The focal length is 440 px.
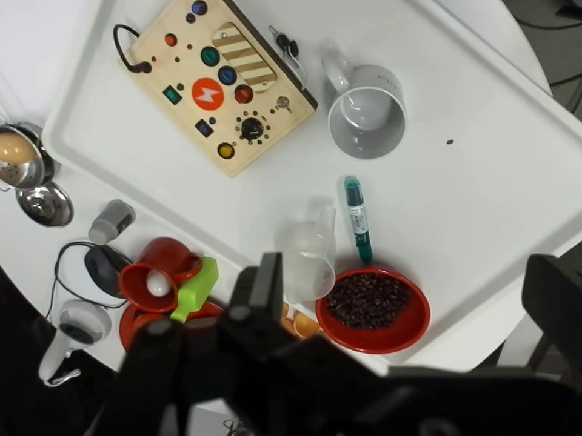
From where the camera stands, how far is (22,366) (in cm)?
118.5

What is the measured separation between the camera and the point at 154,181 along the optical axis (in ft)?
2.14

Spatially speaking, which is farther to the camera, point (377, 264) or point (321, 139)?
point (377, 264)

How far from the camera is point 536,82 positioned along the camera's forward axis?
499 millimetres

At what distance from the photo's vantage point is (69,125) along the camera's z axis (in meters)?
0.63

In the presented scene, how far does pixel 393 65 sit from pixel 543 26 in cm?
97.0

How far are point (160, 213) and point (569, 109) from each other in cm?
123.9

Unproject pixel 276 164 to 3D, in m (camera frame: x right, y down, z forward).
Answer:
(-0.019, -0.072, 0.601)

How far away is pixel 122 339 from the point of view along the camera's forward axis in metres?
0.83

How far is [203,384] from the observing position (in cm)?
11.3

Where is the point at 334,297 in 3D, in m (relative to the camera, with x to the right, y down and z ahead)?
(0.070, 0.128, 0.712)

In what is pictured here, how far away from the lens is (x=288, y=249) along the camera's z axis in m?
0.64

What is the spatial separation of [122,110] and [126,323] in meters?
0.40

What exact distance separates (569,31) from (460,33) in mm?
984

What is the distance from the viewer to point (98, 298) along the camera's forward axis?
0.81 meters

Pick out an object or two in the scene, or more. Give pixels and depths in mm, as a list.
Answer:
- tray (571, 131): 499 mm
- green marker (358, 218): 588 mm

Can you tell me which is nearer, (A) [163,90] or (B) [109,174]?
(A) [163,90]

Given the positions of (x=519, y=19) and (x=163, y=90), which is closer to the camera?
(x=163, y=90)
